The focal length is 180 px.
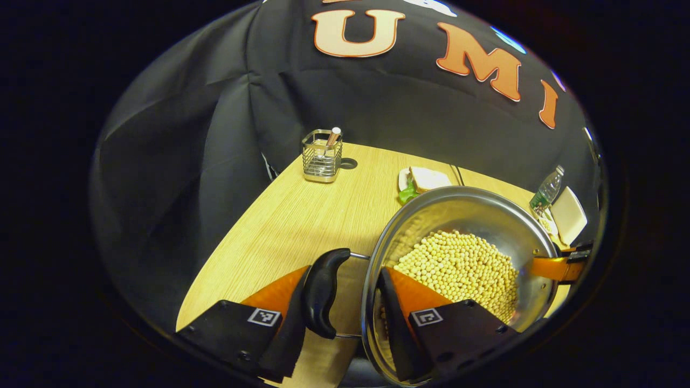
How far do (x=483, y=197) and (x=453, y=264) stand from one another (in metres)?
0.115

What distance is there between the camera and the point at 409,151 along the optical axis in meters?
0.559

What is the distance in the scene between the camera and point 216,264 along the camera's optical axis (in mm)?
186

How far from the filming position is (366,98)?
0.477 meters

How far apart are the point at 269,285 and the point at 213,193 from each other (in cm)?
54.3

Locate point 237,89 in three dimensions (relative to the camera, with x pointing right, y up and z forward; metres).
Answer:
(-0.369, 0.415, 0.385)

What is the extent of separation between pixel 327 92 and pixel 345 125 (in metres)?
0.156

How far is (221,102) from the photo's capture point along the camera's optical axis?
35.8cm

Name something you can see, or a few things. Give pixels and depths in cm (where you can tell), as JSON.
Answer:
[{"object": "sandwich plate", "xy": [426, 179], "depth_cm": 33.8}, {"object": "black side handle", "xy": [323, 293], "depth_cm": 10.4}, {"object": "wire holder", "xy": [322, 156]}, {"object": "steel pot", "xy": [463, 210], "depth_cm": 20.0}]

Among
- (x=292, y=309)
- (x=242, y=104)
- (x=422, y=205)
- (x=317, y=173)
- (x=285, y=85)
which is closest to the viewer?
(x=292, y=309)

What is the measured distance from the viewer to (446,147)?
0.509 m

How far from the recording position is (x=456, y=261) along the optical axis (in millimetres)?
179

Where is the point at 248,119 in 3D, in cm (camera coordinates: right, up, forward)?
(-35.1, 31.2, 49.1)

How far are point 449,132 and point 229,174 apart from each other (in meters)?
0.792

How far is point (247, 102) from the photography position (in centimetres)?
44.5

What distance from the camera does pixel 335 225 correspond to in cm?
27.8

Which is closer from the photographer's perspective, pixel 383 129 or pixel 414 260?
pixel 414 260

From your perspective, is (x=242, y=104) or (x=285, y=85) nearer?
(x=242, y=104)
